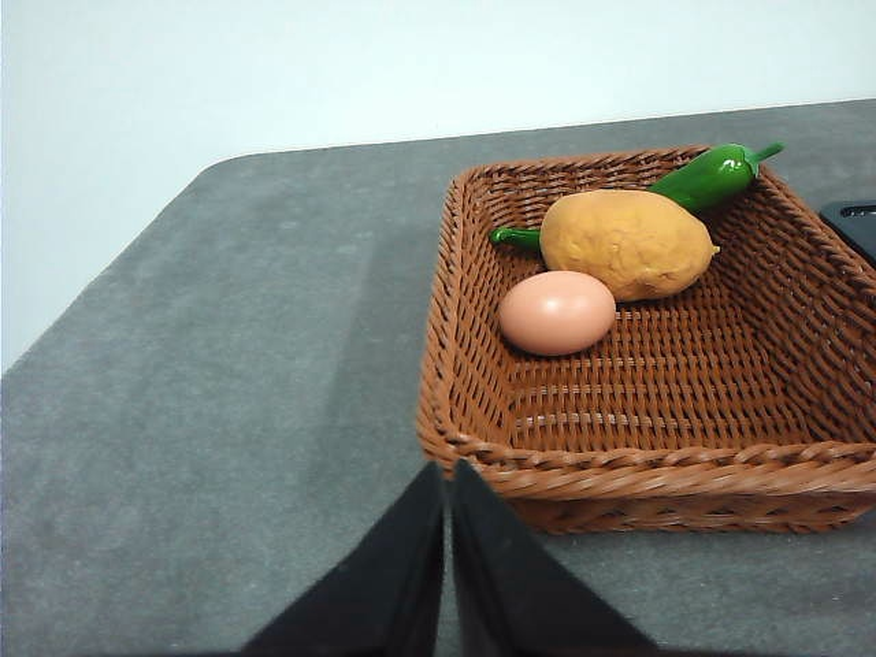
Please estimate how far the orange-brown lumpy vegetable at (627, 242) lies from the pale pink egg at (557, 312). Use centimeters.
5.9 centimeters
I need the width of the pale pink egg. Use centimeters.
5.8 centimeters
Which object, the pale pink egg or the green pepper, has more distance to the camera?
the green pepper
